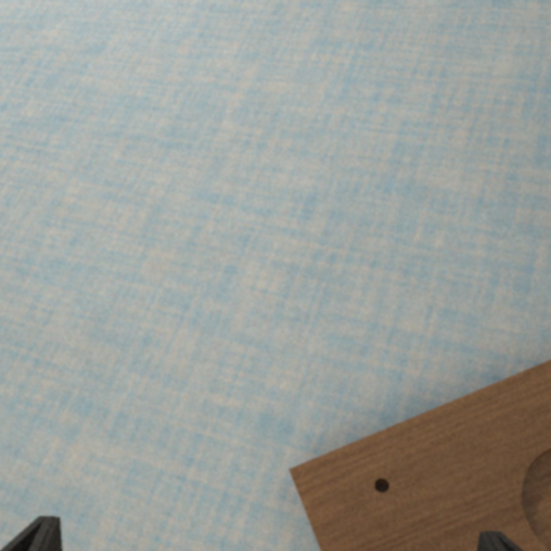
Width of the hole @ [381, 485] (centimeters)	0.5
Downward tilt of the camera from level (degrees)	57
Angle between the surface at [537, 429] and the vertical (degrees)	90
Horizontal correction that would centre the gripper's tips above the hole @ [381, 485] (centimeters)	4.1
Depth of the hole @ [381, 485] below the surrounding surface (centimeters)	0.7
